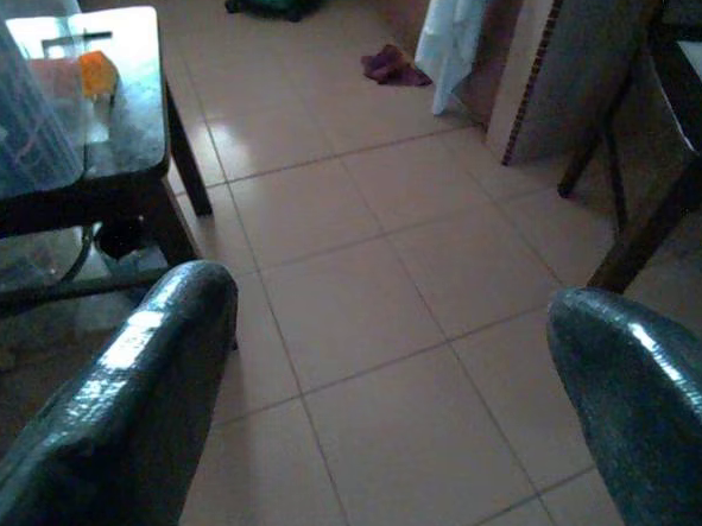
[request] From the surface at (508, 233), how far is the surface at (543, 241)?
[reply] 7.2 cm
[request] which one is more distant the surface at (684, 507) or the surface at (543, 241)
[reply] the surface at (543, 241)
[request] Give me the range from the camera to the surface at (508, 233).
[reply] 102.6 cm
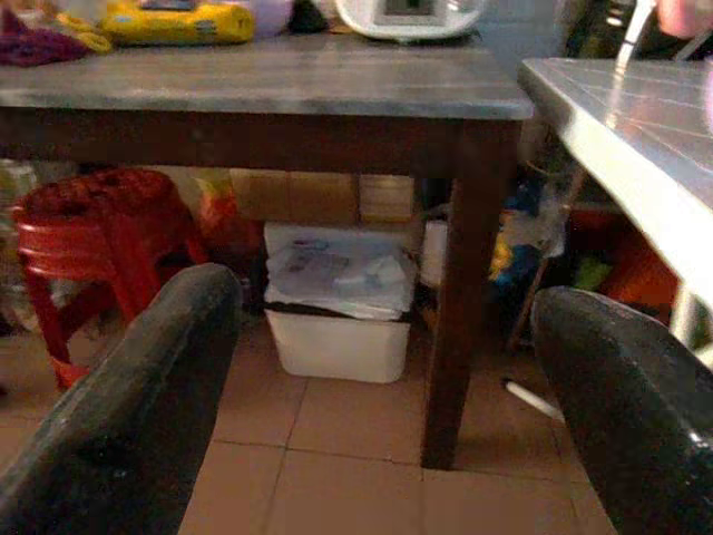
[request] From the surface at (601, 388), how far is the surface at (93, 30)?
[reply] 92.4 cm
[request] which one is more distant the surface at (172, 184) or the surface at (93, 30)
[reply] the surface at (172, 184)
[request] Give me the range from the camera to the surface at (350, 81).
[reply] 54.8 cm
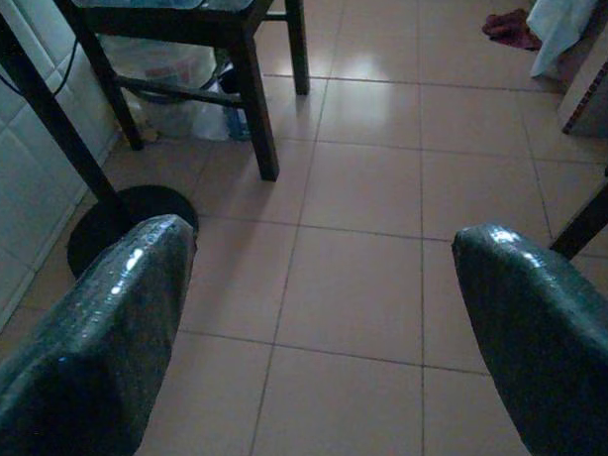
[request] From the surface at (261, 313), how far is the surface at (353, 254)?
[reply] 23.2 cm
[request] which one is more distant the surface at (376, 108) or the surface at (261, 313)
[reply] the surface at (376, 108)
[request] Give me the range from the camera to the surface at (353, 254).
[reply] 88.0 cm
